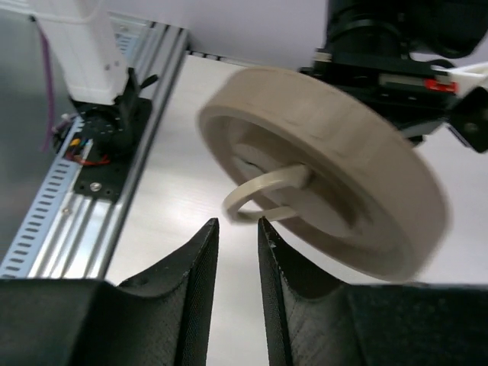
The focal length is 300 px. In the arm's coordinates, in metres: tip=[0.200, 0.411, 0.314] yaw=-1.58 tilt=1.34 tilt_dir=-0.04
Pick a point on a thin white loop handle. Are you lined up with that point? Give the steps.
Thin white loop handle: pixel (295, 175)
Where the gripper would land if lowered vertically: (236, 226)
Gap right in the picture ~ 0.018 m
Gap up in the picture ~ 0.006 m
Picture right, in the arm's axes = (cos(yaw), sin(yaw)) = (cos(-1.58), sin(-1.58)) = (-0.009, -1.000)
Picture up, in the arm's axes = (-sin(yaw), cos(yaw)) = (1.000, -0.009)
Move = gap right * picture right + gap up * picture up = 0.018 * (-0.009, -1.000) + 0.006 * (1.000, -0.009) = (0.006, -0.018) m
New position = tip + move = (0.200, 0.411) + (0.006, -0.018) = (0.206, 0.393) m
Distance to move = sqrt(0.006**2 + (-0.018)**2) = 0.019 m
Lined up (within 0.02 m)? 0.019 < 0.02, so yes
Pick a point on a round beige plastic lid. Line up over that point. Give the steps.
Round beige plastic lid: pixel (310, 182)
Where the gripper would land if lowered vertically: (236, 226)
Gap right in the picture ~ 0.025 m
Gap up in the picture ~ 0.005 m
Picture right, in the arm's axes = (cos(yaw), sin(yaw)) = (cos(-1.58), sin(-1.58)) = (-0.009, -1.000)
Picture up, in the arm's axes = (-sin(yaw), cos(yaw)) = (1.000, -0.009)
Move = gap right * picture right + gap up * picture up = 0.025 * (-0.009, -1.000) + 0.005 * (1.000, -0.009) = (0.005, -0.025) m
New position = tip + move = (0.200, 0.411) + (0.005, -0.025) = (0.205, 0.386) m
Distance to move = sqrt(0.005**2 + (-0.025)**2) = 0.025 m
Lined up before moving (within 0.02 m)? 0.025 >= 0.02, so no
